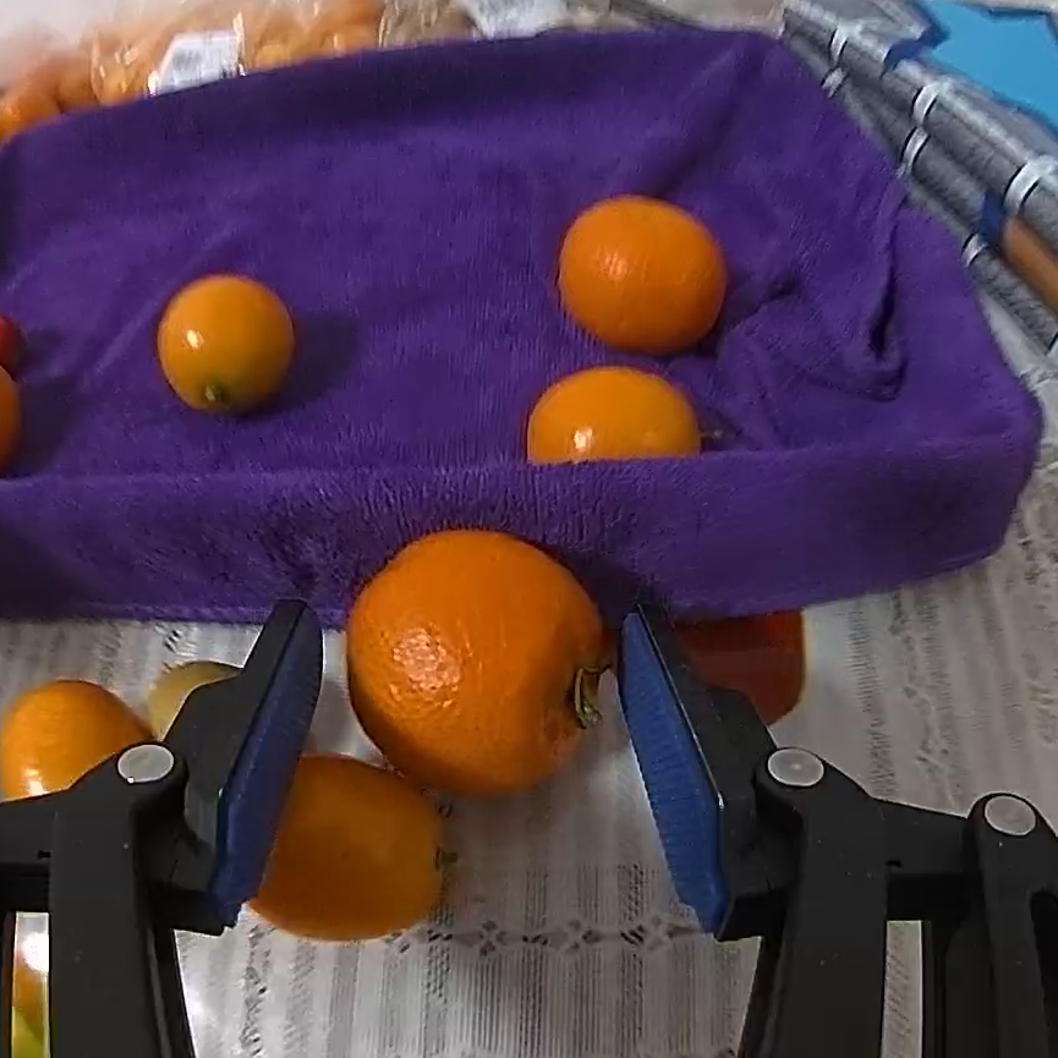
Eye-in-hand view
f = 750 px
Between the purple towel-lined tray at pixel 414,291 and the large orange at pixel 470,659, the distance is 12.9 cm.
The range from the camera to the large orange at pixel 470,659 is 10.0 cm.
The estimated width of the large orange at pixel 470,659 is 3.9 cm.
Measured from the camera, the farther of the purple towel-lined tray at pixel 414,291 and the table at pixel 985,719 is the purple towel-lined tray.
